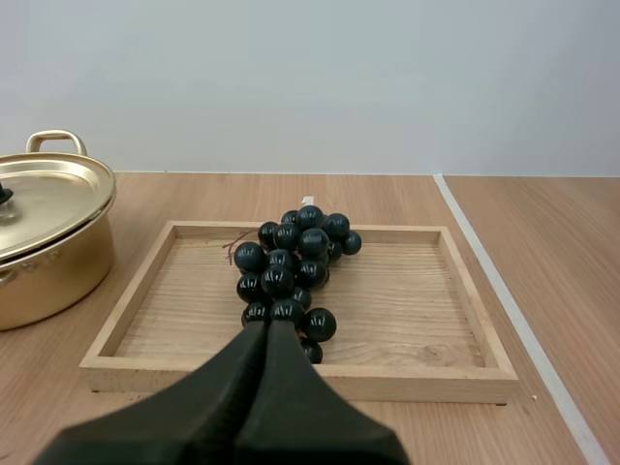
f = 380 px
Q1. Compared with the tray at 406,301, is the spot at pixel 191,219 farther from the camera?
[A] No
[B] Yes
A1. [B] Yes

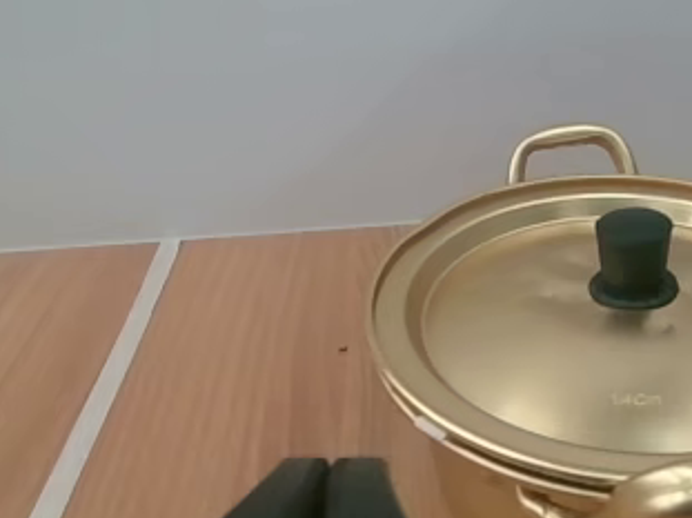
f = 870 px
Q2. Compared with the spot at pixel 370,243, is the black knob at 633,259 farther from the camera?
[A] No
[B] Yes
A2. [A] No

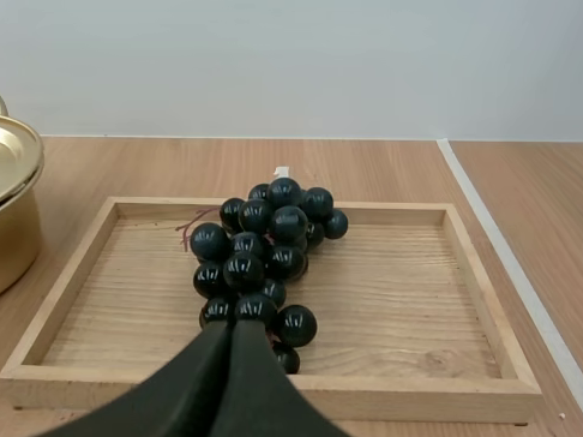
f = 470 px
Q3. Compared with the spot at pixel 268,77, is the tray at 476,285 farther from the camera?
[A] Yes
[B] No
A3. [B] No

